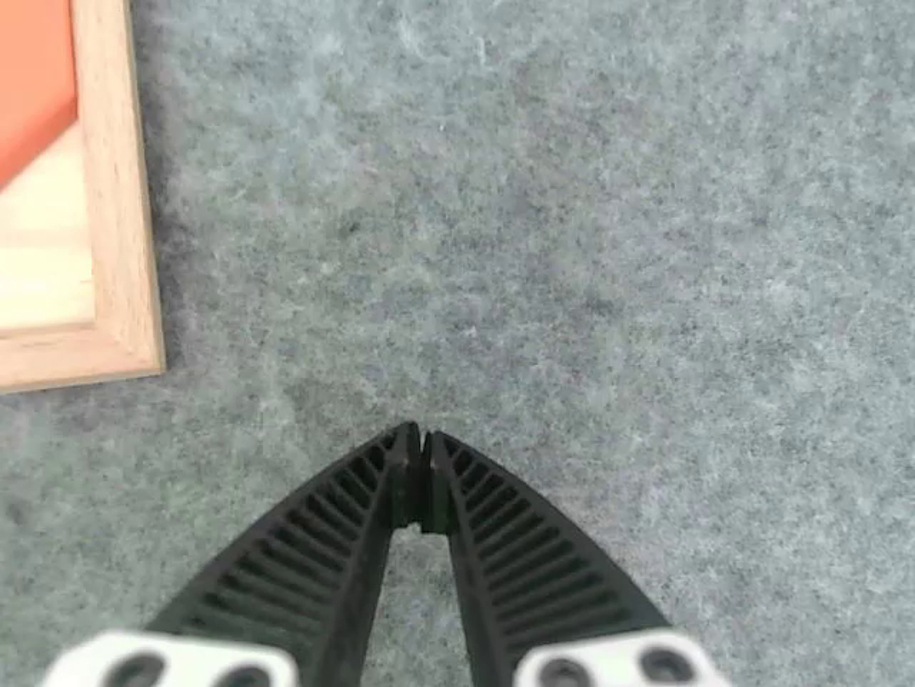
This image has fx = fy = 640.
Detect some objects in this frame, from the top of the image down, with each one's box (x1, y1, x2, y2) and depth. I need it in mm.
orange block: [0, 0, 77, 186]; 128 mm
wooden tray: [0, 0, 164, 392]; 131 mm

